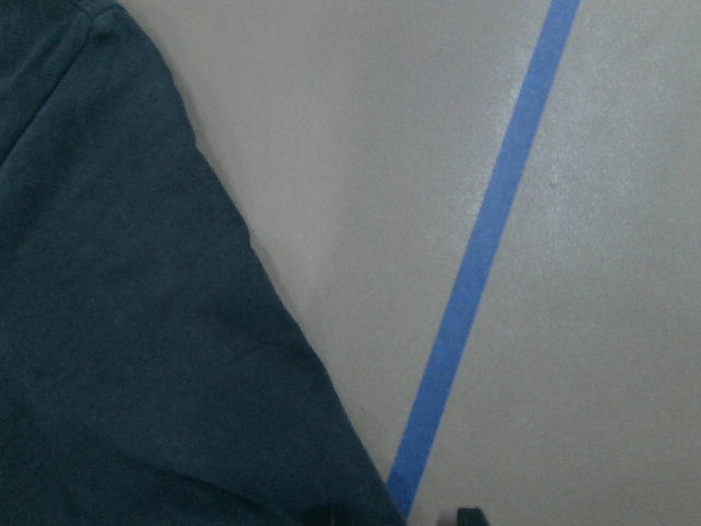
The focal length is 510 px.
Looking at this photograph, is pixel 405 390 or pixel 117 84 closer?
pixel 405 390

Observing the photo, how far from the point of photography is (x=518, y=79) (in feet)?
0.62

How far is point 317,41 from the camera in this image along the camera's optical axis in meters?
0.20

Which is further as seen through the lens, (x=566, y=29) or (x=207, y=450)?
(x=566, y=29)

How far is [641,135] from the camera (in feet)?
0.59

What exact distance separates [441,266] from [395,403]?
50mm

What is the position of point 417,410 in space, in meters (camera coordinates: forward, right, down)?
(0.169, 0.022, 0.050)

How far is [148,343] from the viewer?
0.592 feet

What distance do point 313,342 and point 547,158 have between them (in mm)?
106

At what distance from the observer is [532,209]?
179 millimetres

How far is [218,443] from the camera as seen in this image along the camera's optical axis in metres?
0.17

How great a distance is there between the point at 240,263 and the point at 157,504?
3.32 inches

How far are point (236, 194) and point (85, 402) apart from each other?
0.09m

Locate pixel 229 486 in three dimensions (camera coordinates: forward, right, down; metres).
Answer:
(0.164, -0.040, 0.073)

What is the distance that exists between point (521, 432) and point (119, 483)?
13.4 centimetres

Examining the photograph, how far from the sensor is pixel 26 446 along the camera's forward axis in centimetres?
17.5

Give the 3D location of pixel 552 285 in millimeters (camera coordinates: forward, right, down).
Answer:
(173, 69, 8)

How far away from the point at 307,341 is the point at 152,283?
62mm

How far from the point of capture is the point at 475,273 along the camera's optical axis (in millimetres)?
176

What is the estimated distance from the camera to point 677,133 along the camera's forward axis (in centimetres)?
18.0

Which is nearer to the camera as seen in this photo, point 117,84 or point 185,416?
point 185,416
